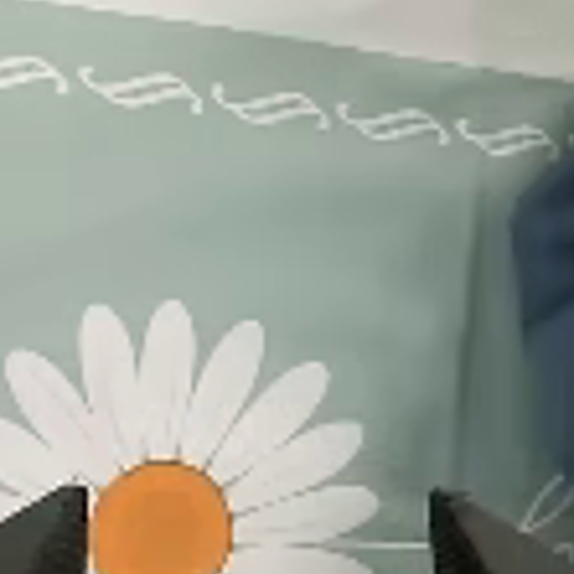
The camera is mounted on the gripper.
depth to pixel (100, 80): 0.316m.
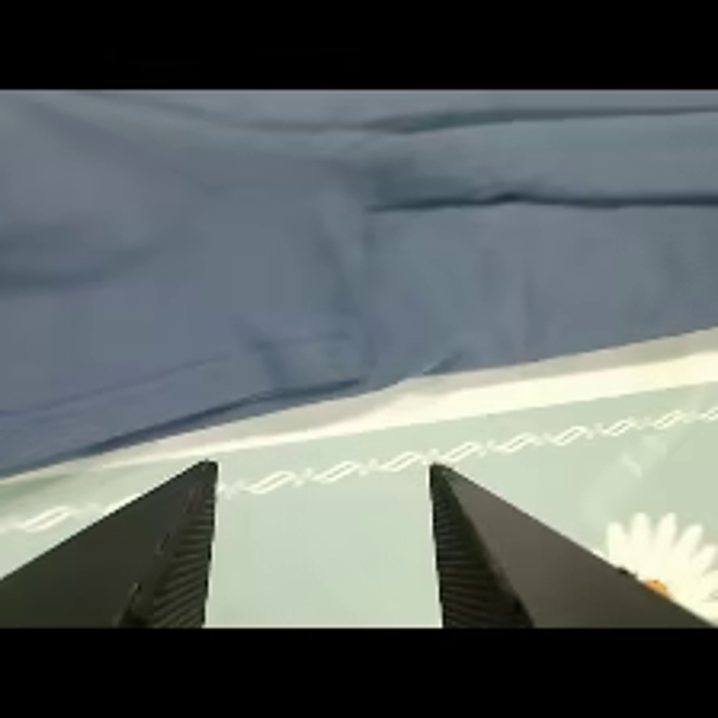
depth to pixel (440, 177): 0.398m.
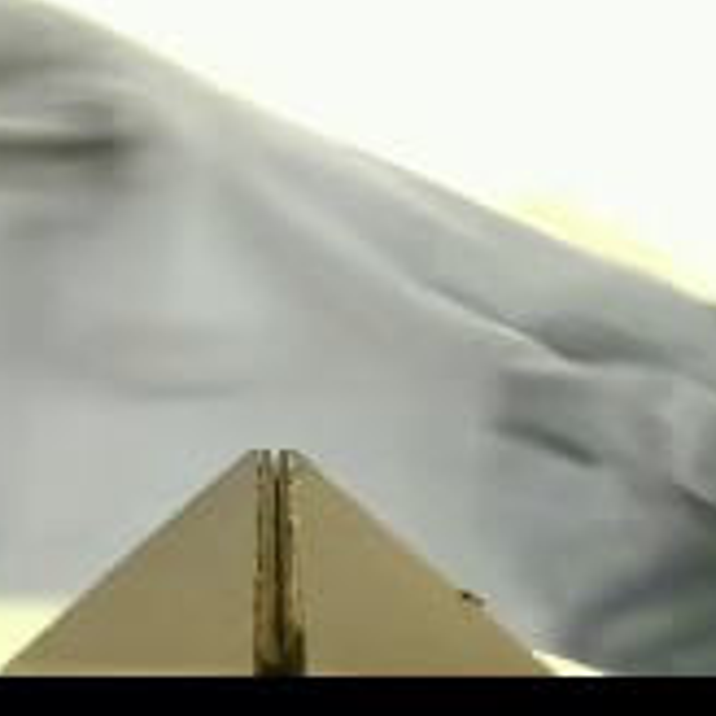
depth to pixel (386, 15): 0.349m.
